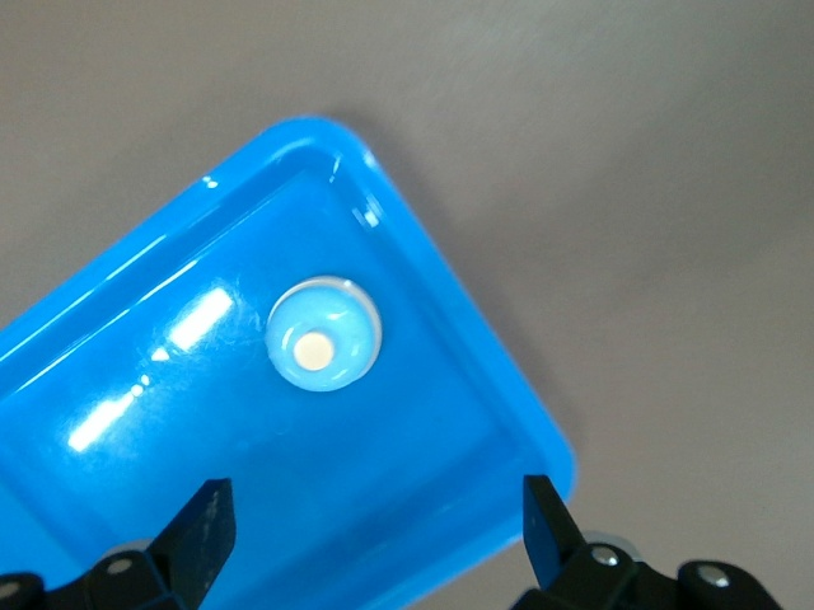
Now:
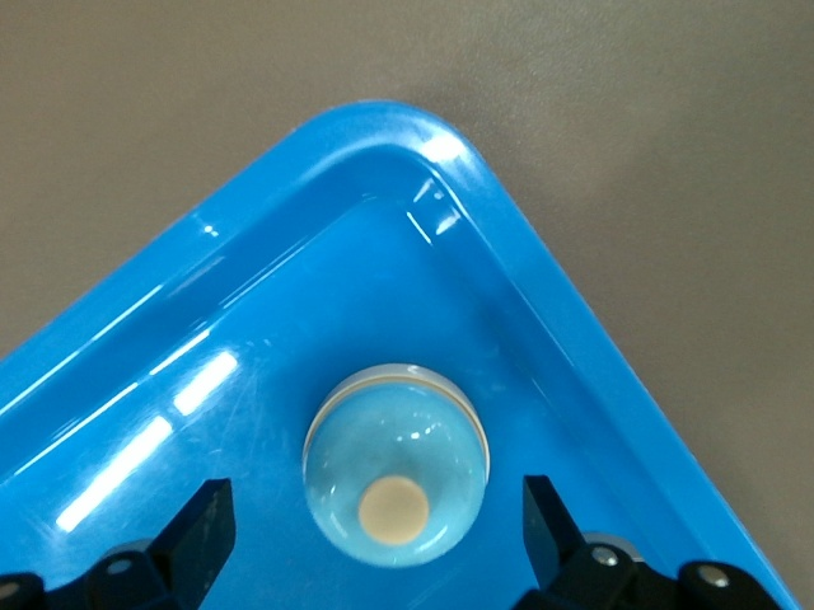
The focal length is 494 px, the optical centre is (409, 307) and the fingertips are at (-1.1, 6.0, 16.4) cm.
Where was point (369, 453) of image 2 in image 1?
[303, 320]
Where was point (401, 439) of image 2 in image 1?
[323, 314]
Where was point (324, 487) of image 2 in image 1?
[275, 337]
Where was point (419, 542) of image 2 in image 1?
[331, 372]
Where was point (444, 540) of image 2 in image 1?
[347, 374]
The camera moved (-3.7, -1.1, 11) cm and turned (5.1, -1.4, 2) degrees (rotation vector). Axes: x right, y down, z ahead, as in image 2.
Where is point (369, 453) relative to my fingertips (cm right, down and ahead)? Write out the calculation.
In image 1: (303, 320)
Lens distortion: small
Without the rotation = (303, 320) rotated by (-5.1, 1.4, -2) degrees = (316, 368)
Disparity in y = 368 - 453 = -85 px
Pixels from centre = 368 - 307 = 61 px
Depth = (focal length * move down - pixels from centre * move ahead) / disparity = (494 * (-1.1) - 61 * 11) / (-85) = (-543.4 - 671) / (-85) = -1214.4 / (-85) = 14.3 cm
Right of the camera = (x - centre x) * depth / focal length = (369 - 409) * 14.3 / 494 = -1.2 cm
Down from the camera = (y - centre y) * depth / focal length = (453 - 307) * 14.3 / 494 = 4.2 cm
From the fingertips = (right, down, depth) - fingertips = (-1.2, 4.2, 14.3) - (-1.1, 6.0, 16.4) = (-0.1, -1.8, -2.1) cm
Is that point where the fingertips would close? no
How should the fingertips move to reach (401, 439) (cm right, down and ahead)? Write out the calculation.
In image 1: (323, 314)
Lens distortion: small
Without the rotation = (323, 314) rotated by (-5.1, 1.4, -2) degrees = (336, 361)
Disparity in y = 361 - 439 = -78 px
Pixels from centre = 361 - 307 = 54 px
Depth = (focal length * move down - pixels from centre * move ahead) / disparity = (494 * (-1.1) - 54 * 11) / (-78) = (-543.4 - 594) / (-78) = -1137.4 / (-78) = 14.6 cm
Right of the camera = (x - centre x) * depth / focal length = (401 - 409) * 14.6 / 494 = -0.2 cm
Down from the camera = (y - centre y) * depth / focal length = (439 - 307) * 14.6 / 494 = 3.9 cm
From the fingertips = (right, down, depth) - fingertips = (-0.2, 3.9, 14.6) - (-1.1, 6.0, 16.4) = (0.9, -2.1, -1.8) cm
Is that point where the fingertips would close? no
